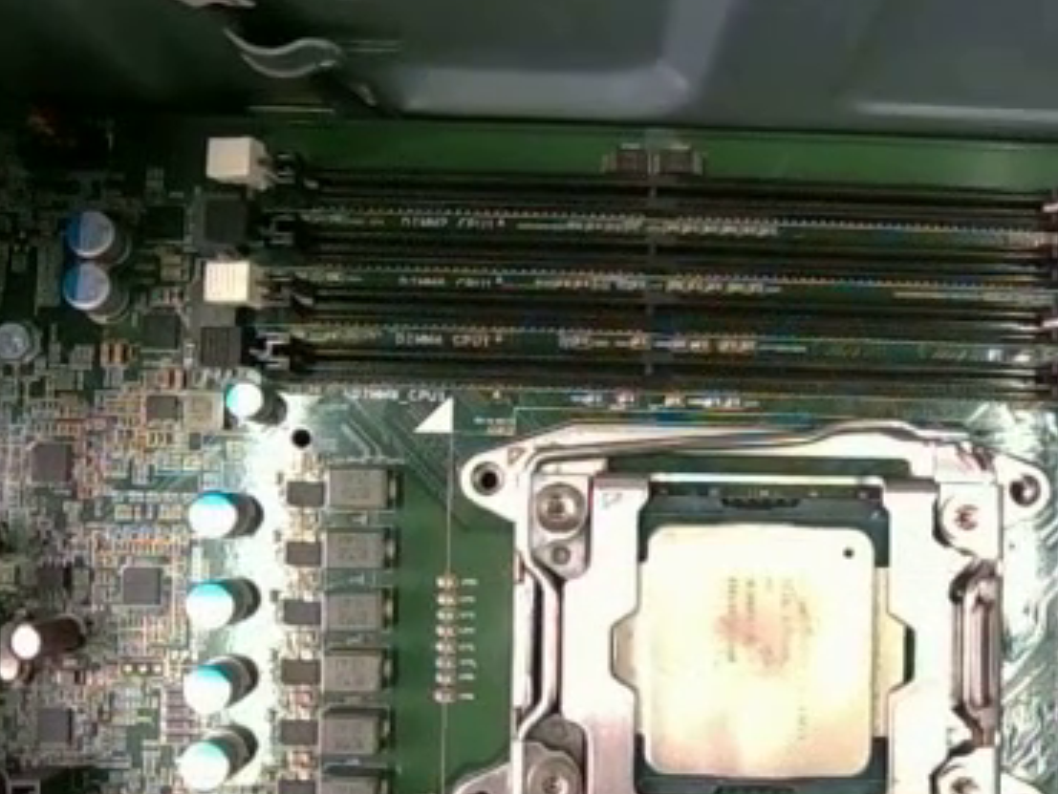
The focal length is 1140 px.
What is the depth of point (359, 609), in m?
0.188
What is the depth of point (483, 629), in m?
0.196
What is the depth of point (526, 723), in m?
0.190
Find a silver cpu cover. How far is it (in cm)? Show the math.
Position in the image: (761, 609)
Opposite edges: (516, 642), (1000, 646)
Size in pixels = √((1000 - 516)² + (646 - 642)²) = 484 px
Physical size ≈ 8.2 cm
Depth = focal length · physical size / size in pixels = 1140 · 8.2 / 484 = 19.3 cm
